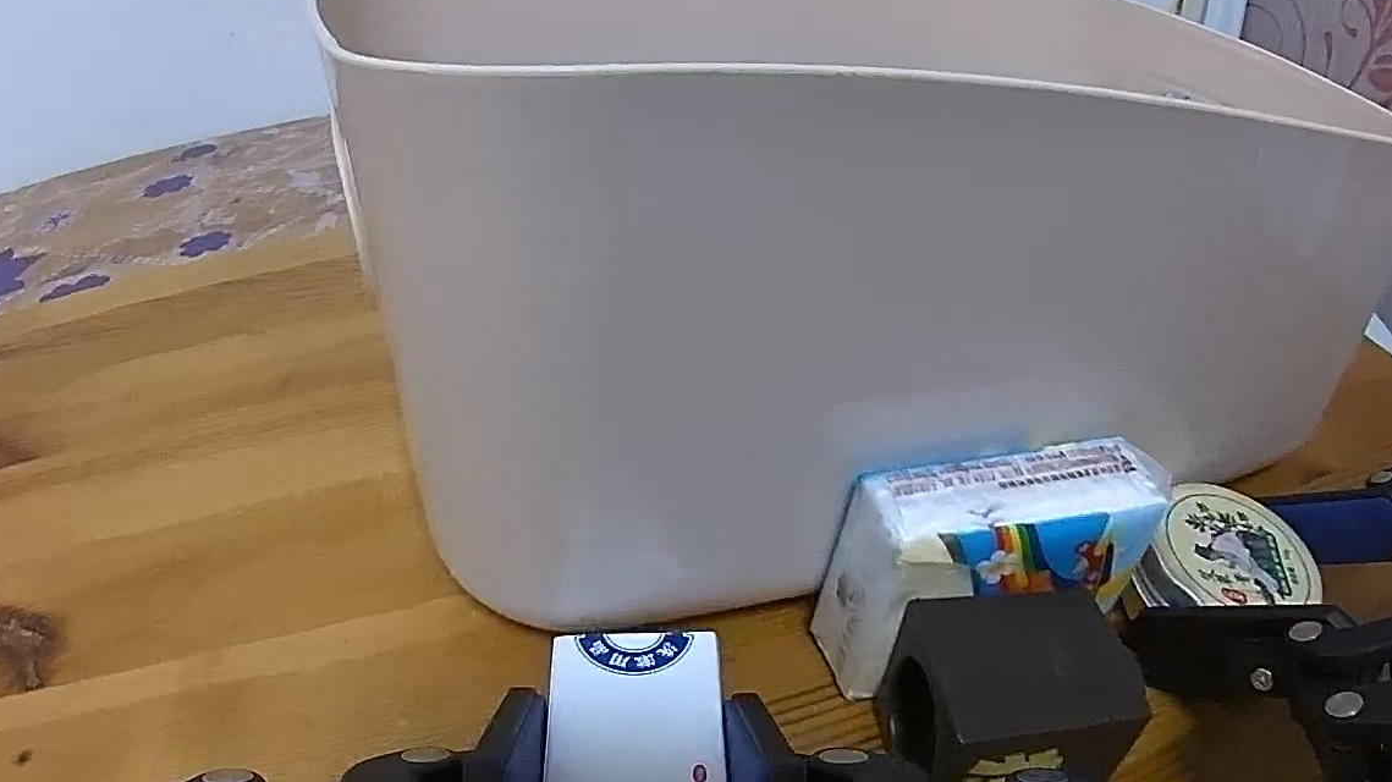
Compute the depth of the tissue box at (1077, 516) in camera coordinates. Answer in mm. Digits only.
155
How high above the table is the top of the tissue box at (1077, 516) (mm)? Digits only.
49
